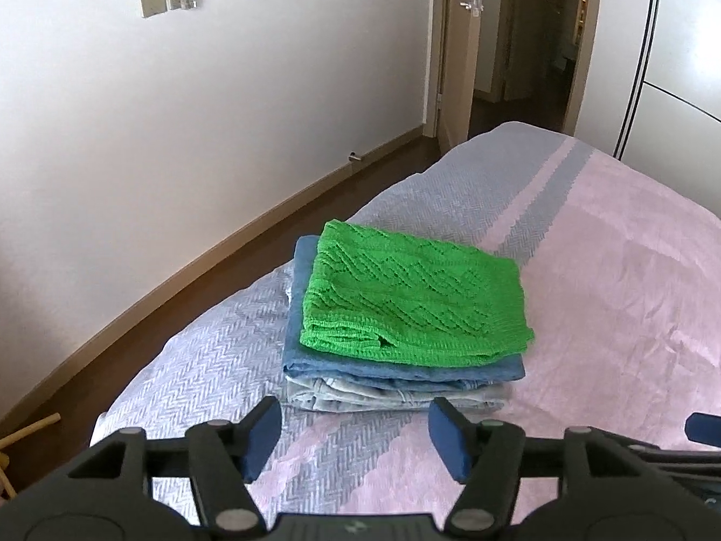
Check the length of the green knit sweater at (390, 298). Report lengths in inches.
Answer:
10.3 inches
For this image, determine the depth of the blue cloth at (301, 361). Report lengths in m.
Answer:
0.407 metres
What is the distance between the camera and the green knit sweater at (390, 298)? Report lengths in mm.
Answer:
452 millimetres
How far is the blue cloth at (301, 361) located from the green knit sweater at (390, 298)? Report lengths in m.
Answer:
0.126 metres
